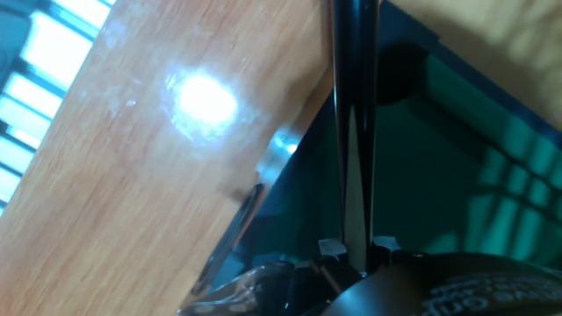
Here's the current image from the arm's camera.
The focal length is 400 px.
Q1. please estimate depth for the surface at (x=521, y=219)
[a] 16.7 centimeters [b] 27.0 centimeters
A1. [b] 27.0 centimeters

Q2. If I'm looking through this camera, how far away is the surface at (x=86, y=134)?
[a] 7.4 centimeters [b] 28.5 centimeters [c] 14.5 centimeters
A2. [b] 28.5 centimeters

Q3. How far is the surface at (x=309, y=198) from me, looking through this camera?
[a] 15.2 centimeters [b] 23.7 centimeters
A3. [b] 23.7 centimeters

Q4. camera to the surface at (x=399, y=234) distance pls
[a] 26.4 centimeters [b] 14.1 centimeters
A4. [a] 26.4 centimeters

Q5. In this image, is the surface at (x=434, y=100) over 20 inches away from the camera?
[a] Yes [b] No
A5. [b] No

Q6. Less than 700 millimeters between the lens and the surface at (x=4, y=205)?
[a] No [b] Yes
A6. [b] Yes

